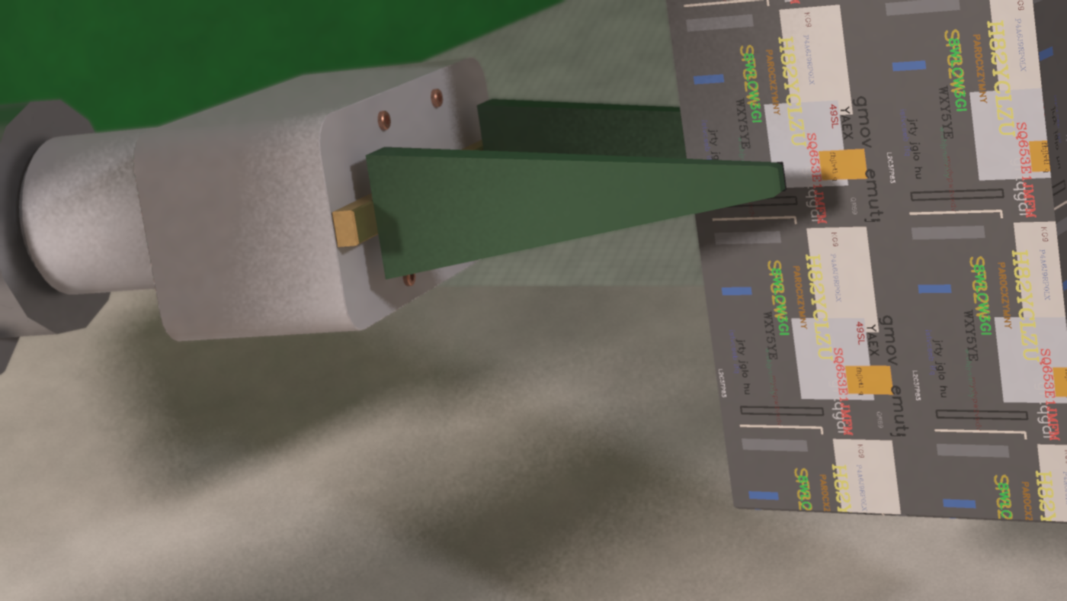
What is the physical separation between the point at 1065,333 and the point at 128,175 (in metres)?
0.251

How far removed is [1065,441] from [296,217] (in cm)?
19.1

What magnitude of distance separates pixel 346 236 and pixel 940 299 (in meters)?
0.143

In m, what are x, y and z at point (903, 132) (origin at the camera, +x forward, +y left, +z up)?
(0.567, -0.086, 0.039)

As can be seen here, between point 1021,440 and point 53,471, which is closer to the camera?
point 1021,440

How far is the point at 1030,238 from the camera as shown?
556 mm

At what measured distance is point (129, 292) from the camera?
0.886 m

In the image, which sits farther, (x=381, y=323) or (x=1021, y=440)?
(x=381, y=323)

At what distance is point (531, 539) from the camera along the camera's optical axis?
715 mm

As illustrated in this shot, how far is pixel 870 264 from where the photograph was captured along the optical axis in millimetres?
580

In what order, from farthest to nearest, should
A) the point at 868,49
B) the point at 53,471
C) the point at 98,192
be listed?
1. the point at 53,471
2. the point at 98,192
3. the point at 868,49

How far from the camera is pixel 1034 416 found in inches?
22.32

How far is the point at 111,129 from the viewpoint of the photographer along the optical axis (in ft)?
9.188

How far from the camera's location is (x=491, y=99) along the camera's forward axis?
0.670 metres

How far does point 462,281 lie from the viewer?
2.517m

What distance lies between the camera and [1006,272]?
22.11 inches

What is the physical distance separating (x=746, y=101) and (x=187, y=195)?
0.458ft

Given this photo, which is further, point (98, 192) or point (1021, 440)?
point (98, 192)

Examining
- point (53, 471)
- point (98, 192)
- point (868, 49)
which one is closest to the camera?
point (868, 49)

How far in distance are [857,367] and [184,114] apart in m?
2.317

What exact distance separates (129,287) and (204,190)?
0.076m

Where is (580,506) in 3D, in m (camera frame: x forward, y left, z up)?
(0.725, -0.014, -0.061)

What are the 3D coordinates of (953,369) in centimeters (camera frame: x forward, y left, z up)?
(57.5, -9.9, -1.6)
